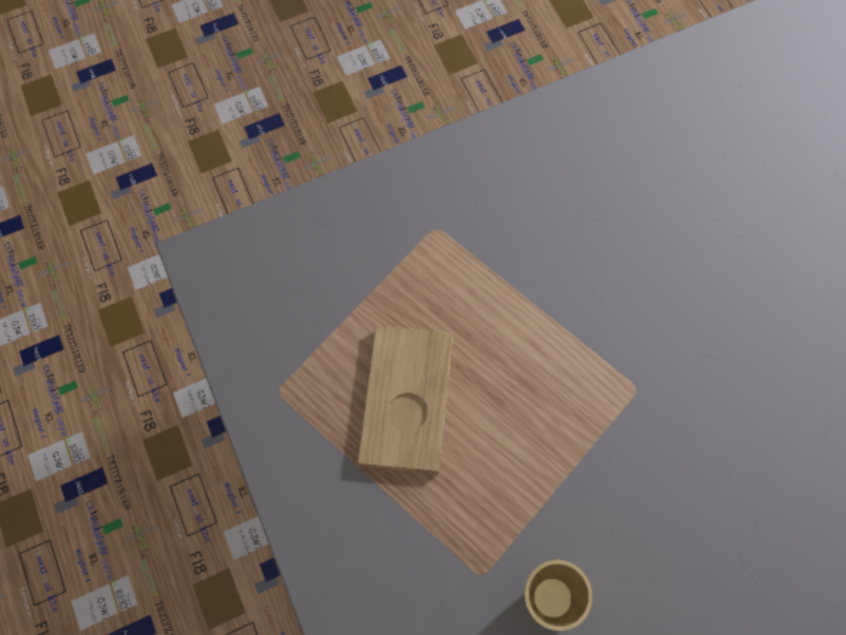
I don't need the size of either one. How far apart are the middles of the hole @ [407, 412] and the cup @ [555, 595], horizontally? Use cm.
23
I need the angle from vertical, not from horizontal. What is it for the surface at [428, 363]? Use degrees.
90
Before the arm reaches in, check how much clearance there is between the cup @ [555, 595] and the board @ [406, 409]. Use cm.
14
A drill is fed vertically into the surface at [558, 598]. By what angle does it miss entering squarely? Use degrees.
0
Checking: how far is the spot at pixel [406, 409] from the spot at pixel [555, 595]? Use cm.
23
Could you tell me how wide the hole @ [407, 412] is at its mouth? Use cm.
4
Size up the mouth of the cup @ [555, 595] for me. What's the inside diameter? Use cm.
5
